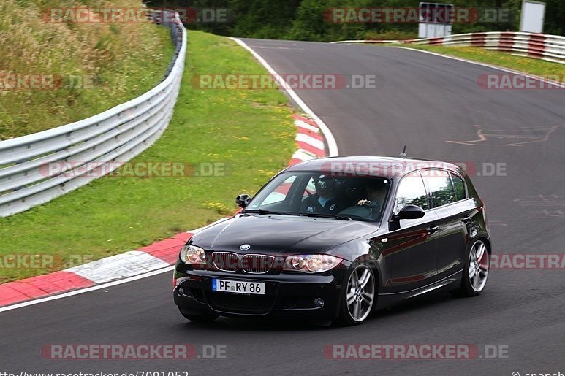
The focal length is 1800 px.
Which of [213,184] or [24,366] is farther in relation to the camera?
[213,184]

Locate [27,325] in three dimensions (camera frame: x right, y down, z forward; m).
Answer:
(-2.25, 1.21, 15.90)

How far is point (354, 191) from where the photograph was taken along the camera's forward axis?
17265 millimetres

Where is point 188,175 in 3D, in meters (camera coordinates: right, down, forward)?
(-1.64, -0.22, 31.44)

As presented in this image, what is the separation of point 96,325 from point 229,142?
21.4m

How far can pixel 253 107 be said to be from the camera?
149ft

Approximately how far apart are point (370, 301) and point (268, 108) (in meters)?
29.6

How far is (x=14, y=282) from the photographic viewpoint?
1932 cm

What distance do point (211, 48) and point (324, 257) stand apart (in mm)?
49368

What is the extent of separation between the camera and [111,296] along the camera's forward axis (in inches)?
720

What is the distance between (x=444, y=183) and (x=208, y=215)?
7714mm

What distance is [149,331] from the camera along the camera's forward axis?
15376 mm

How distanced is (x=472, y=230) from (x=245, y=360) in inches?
250

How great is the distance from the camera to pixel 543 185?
104 feet

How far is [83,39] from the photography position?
45.6 metres

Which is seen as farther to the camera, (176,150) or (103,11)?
(103,11)

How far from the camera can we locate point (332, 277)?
49.0 feet

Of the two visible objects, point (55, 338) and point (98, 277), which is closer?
point (55, 338)

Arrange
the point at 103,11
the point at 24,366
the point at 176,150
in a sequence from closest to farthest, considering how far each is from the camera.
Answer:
the point at 24,366 → the point at 176,150 → the point at 103,11

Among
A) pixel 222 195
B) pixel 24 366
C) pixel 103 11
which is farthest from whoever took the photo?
pixel 103 11

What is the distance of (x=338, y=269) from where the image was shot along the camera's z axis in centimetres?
1501

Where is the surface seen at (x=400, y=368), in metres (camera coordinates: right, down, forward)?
(0.85, 1.30, 12.97)

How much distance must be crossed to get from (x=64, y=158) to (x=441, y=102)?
23.8m
